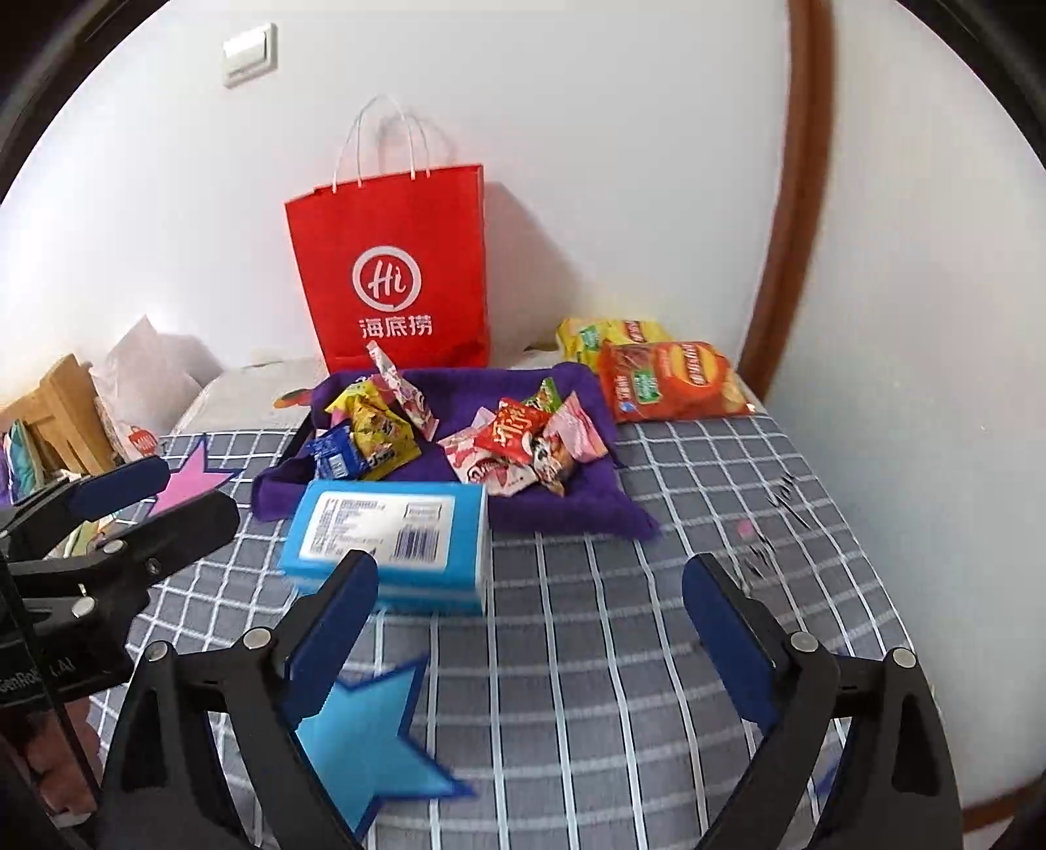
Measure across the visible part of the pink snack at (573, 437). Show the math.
True size ≈ 5.8 cm
Endpoints: (557, 409), (587, 462)
Size in pixels = √((587 - 557)² + (462 - 409)²) = 61 px
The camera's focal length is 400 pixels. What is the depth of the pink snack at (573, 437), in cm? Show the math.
Depth = focal length · true size / size in pixels = 400 · 5.8 / 61 = 38.0 cm
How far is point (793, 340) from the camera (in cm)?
56.3
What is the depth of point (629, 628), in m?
0.278
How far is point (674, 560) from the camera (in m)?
0.321
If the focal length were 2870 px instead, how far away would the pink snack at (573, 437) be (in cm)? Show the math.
Depth = focal length · true size / size in pixels = 2870 · 5.8 / 61 = 272.9 cm
